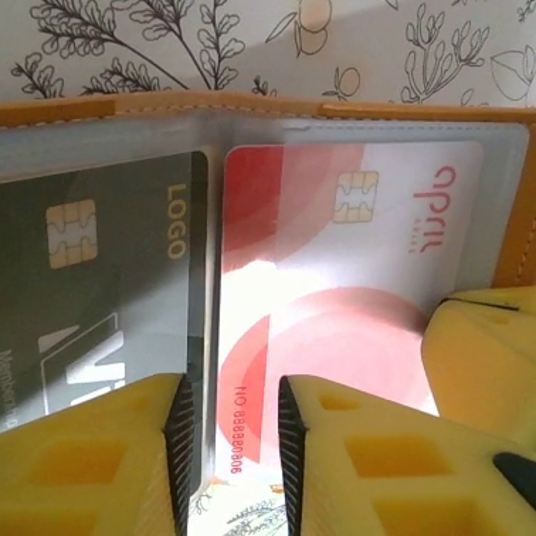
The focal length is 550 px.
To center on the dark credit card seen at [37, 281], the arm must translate left.
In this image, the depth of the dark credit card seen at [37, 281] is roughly 4 inches.
